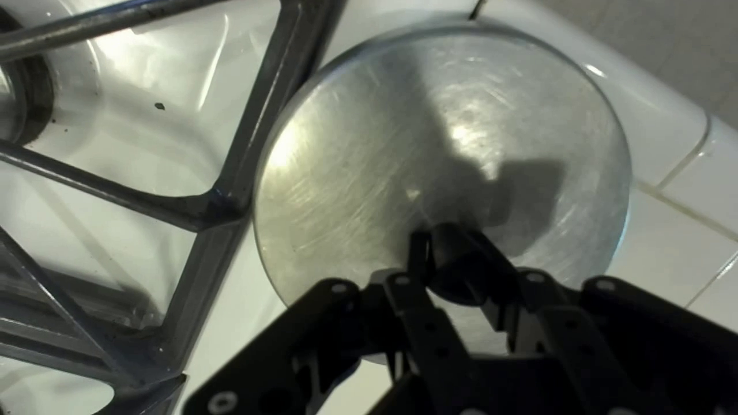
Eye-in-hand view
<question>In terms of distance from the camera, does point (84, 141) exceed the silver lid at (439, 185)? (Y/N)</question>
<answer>Y</answer>
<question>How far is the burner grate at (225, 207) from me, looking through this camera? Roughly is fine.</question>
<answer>19 cm</answer>
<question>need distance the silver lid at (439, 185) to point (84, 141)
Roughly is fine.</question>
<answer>17 cm</answer>
